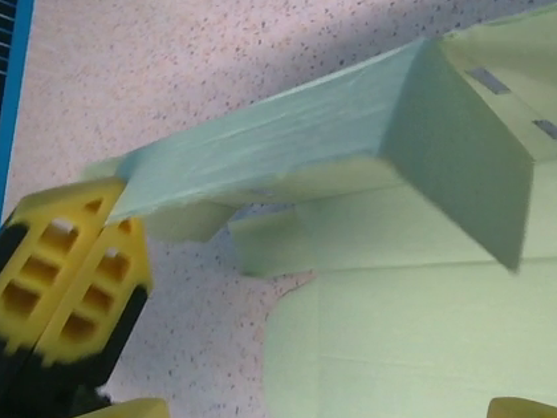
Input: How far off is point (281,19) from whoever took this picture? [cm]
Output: 33.7 centimetres
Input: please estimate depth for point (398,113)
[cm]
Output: 10.0 centimetres
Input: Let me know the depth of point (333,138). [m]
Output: 0.109 metres
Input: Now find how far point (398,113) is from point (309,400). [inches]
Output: 8.4 inches
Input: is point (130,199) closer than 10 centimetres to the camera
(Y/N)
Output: N
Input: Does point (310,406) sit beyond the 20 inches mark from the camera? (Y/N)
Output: N
